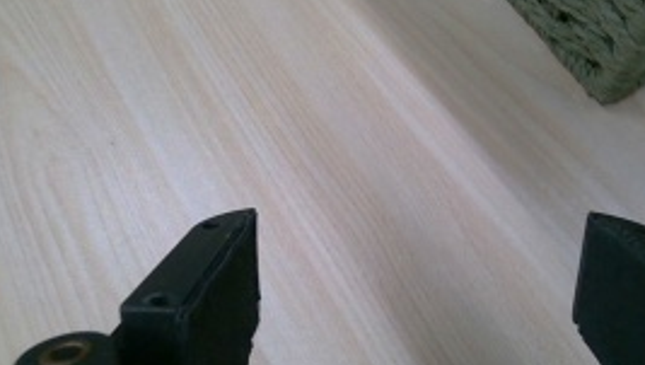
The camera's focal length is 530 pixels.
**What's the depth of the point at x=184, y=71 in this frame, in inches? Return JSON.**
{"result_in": 8.2}

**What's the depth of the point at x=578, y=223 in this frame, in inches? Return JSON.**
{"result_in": 6.2}

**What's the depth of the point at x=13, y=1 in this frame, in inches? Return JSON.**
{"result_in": 9.3}

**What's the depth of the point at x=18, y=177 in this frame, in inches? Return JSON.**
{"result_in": 8.3}

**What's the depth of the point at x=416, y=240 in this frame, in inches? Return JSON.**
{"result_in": 6.6}

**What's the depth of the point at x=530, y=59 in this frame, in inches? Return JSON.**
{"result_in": 7.0}

